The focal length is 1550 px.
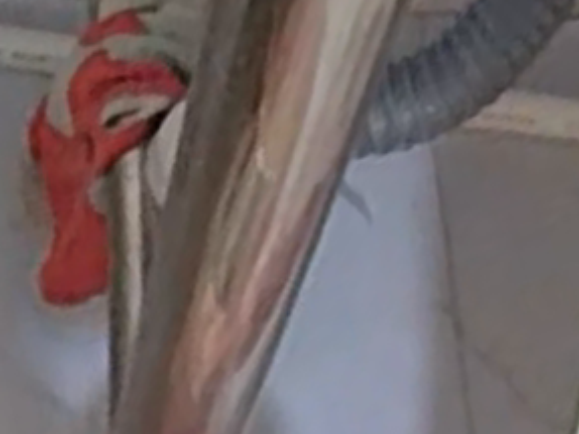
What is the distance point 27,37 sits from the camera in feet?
3.002

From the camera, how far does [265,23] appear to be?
1.063ft

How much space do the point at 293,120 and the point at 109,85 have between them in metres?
0.361

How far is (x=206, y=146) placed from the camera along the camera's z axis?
0.363 metres

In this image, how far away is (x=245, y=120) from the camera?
13.79 inches

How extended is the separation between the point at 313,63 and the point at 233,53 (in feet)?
0.059

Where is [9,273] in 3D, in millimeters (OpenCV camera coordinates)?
(-152, 31, 836)

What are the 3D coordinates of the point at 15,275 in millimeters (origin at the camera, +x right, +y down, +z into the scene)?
(-149, 32, 836)

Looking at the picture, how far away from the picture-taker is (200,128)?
1.184 ft

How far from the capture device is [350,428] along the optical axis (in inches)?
32.08

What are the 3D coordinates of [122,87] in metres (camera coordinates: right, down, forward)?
(-0.075, -0.058, 0.697)

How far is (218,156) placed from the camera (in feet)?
1.194

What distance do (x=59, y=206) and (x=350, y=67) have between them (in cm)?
42.6

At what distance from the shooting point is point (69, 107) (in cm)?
72.4

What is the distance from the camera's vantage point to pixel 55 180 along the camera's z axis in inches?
29.39
